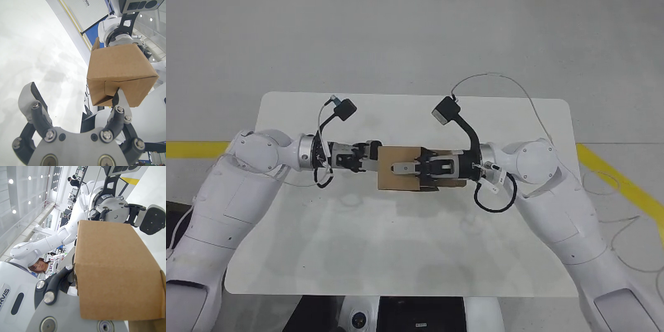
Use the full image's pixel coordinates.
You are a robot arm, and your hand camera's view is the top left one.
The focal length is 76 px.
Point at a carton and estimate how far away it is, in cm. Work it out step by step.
Location: (119, 65)
Edge pixels: (87, 80), (156, 72)
Span in the image = √((156 − 87)² + (80 − 72)²) = 69 px
Physical span ≈ 8.2 cm
Depth = focal length × physical span ÷ span in the image = 76 × 8.2 ÷ 69 = 9.0 cm
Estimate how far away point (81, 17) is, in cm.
235.4
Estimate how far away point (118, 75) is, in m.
0.09
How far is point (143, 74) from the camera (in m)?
0.08
